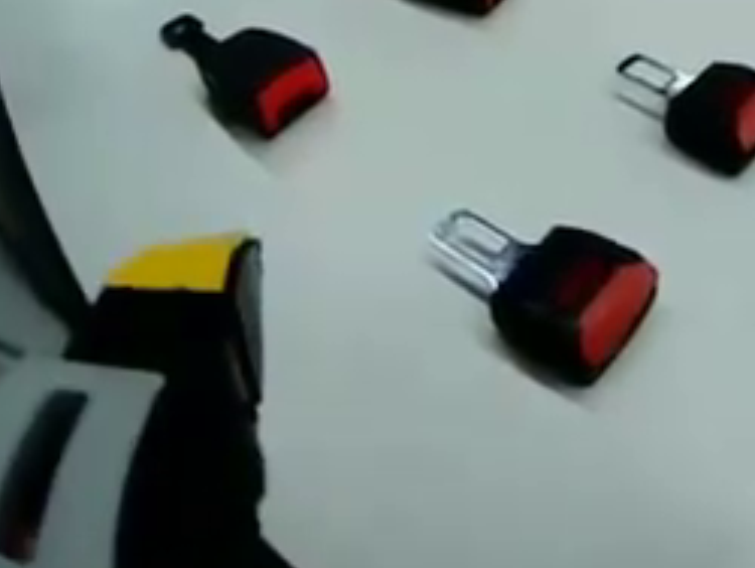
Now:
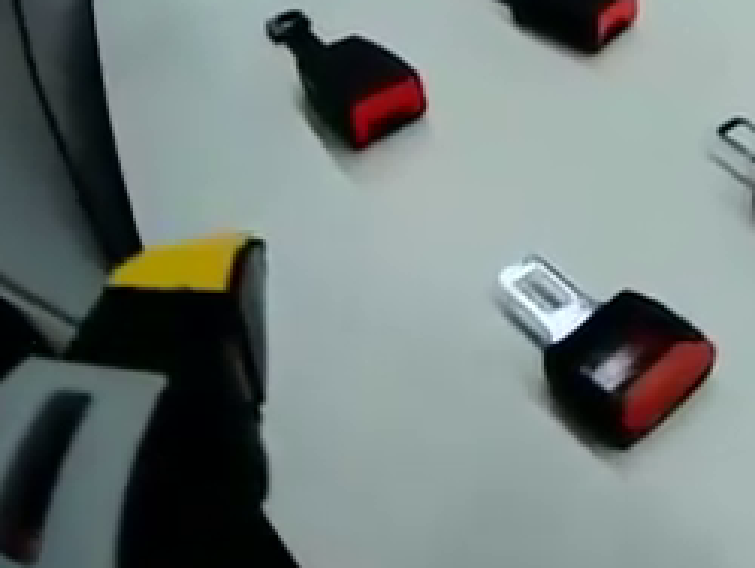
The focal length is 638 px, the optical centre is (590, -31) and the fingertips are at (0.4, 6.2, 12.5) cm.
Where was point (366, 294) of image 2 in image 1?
[300, 275]
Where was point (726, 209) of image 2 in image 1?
[637, 141]
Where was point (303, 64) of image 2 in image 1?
[202, 64]
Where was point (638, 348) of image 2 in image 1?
[582, 282]
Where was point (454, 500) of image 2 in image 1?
[430, 463]
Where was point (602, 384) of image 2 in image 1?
[554, 322]
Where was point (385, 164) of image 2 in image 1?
[296, 148]
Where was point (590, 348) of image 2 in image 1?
[534, 290]
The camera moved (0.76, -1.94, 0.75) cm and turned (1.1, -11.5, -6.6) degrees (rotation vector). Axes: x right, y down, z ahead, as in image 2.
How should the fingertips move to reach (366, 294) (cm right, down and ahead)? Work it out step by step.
In image 1: (300, 275)
Lens distortion: too large to triangulate
Estimated depth ≈ 23.5 cm
Right of the camera ≈ -9.6 cm
Down from the camera ≈ 13.9 cm
Offset = (right, down, depth) - fingertips = (-9.6, 13.9, 23.5) - (0.4, 6.2, 12.5) = (-10.0, 7.7, 11.0) cm
Would the fingertips close on that exact spot? no
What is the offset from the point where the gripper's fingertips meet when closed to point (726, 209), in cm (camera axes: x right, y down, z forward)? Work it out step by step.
In image 1: (637, 141)
Lens distortion: too large to triangulate
Estimated depth ≈ 28.7 cm
Right of the camera ≈ 6.5 cm
Down from the camera ≈ 11.6 cm
Offset = (right, down, depth) - fingertips = (6.5, 11.6, 28.7) - (0.4, 6.2, 12.5) = (6.1, 5.4, 16.2) cm
Would the fingertips close on that exact spot? no
